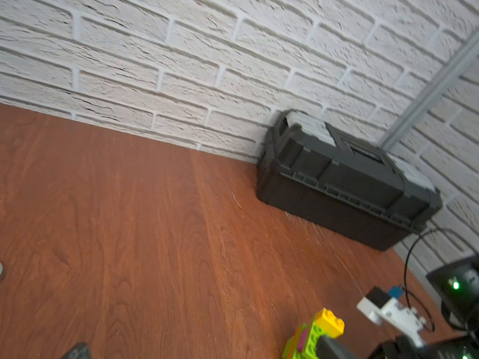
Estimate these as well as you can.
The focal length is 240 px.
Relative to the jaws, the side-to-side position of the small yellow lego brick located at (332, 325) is 16.5 cm to the right.
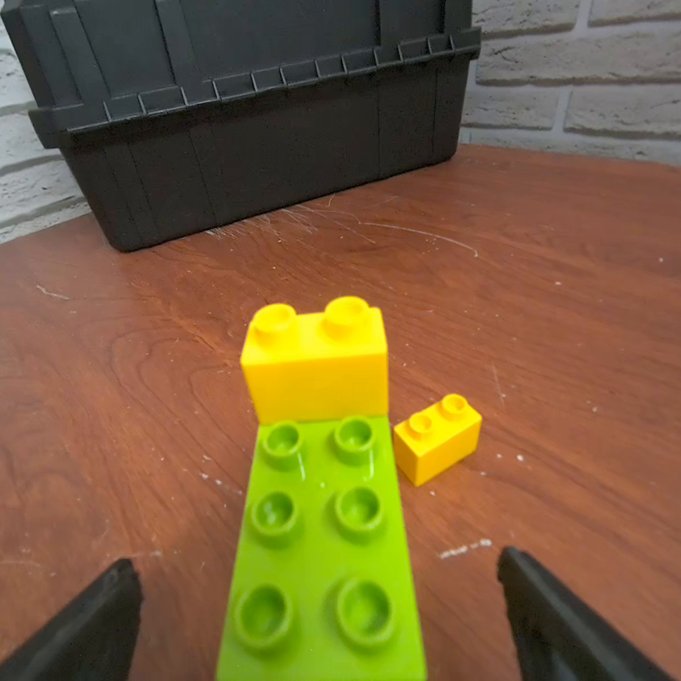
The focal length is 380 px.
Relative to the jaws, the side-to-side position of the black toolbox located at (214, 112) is 9.2 cm to the left.
